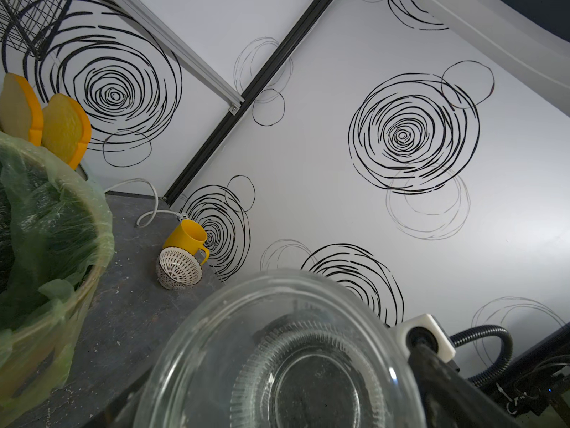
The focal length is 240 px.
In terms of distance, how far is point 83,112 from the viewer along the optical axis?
420 mm

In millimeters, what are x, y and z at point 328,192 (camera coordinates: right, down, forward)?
(132, -61, 713)

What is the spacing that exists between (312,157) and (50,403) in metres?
0.695

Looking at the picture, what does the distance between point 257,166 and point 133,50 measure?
0.401m

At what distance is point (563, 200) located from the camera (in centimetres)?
50.9

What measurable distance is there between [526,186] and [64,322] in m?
0.822

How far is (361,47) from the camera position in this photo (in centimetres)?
69.6

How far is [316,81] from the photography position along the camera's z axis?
2.433 feet

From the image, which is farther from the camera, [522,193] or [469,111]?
[469,111]

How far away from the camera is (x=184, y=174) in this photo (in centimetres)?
88.1

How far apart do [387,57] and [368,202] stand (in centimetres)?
38.6

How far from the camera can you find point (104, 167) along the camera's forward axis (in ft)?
2.224

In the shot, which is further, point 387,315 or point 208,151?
point 208,151

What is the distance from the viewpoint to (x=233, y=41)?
656 mm

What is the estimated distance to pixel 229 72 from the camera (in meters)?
0.713

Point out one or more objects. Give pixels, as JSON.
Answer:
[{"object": "jar", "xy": [290, 356]}]

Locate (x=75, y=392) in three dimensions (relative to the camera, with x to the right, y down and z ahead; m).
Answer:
(-0.304, 0.243, 0.361)

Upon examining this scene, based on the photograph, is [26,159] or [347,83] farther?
[347,83]
